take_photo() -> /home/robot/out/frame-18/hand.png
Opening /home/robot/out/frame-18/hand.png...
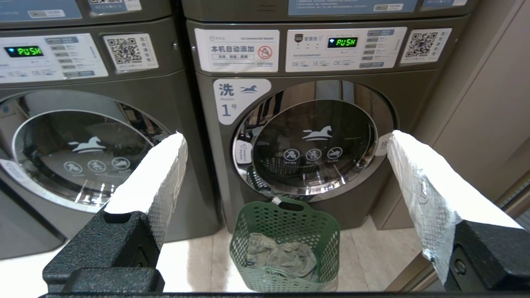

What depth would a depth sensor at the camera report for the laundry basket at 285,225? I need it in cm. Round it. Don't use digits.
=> one hundred fifteen centimetres
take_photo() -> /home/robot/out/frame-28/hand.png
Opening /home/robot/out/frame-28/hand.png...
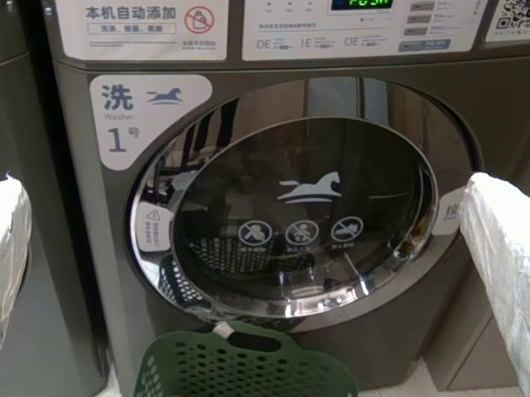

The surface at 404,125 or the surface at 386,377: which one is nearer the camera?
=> the surface at 404,125
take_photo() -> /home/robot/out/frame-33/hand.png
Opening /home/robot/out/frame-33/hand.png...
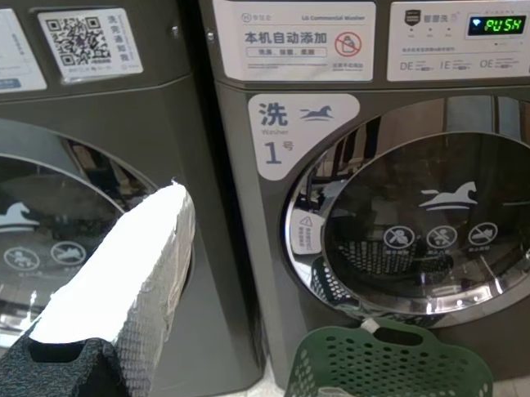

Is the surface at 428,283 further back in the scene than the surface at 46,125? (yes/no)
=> yes
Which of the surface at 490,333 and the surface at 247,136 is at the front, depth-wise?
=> the surface at 247,136
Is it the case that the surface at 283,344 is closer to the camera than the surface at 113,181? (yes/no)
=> no
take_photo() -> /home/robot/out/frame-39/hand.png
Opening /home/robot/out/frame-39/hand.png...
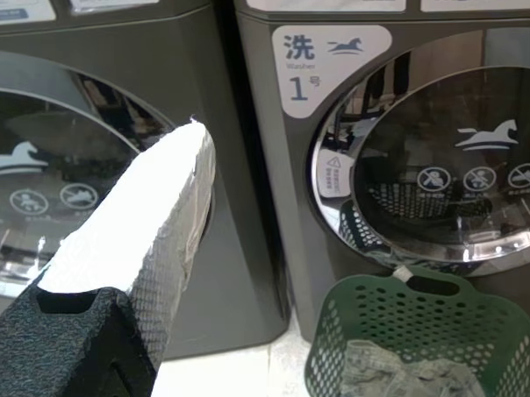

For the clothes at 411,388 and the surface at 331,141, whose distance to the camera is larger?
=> the clothes at 411,388
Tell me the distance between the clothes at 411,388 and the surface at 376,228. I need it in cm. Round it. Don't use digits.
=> thirty-nine centimetres
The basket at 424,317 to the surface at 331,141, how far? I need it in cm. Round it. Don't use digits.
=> forty-nine centimetres
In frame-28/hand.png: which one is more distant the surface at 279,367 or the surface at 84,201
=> the surface at 279,367
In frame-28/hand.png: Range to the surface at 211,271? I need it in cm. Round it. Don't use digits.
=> ninety-seven centimetres
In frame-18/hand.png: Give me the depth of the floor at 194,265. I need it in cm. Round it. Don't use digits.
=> one hundred twenty-one centimetres
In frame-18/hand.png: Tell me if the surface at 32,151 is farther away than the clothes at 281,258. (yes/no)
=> no
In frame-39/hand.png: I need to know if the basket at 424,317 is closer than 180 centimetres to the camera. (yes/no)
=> yes
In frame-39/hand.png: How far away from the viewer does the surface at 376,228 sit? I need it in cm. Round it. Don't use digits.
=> ninety-eight centimetres
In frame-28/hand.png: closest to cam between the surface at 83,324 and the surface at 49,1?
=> the surface at 49,1
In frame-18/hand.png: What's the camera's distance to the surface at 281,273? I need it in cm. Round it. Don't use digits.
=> ninety-four centimetres
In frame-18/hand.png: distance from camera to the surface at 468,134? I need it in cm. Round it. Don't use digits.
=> eighty-nine centimetres
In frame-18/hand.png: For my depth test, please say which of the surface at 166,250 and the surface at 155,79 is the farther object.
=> the surface at 166,250
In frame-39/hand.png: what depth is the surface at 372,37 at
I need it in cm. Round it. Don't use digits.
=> sixty-nine centimetres
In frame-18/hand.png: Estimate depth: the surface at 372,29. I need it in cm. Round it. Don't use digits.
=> sixty-one centimetres
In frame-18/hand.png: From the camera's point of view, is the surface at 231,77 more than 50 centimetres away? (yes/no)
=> yes
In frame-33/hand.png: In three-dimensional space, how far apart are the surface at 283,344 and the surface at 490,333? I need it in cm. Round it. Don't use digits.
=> forty-five centimetres
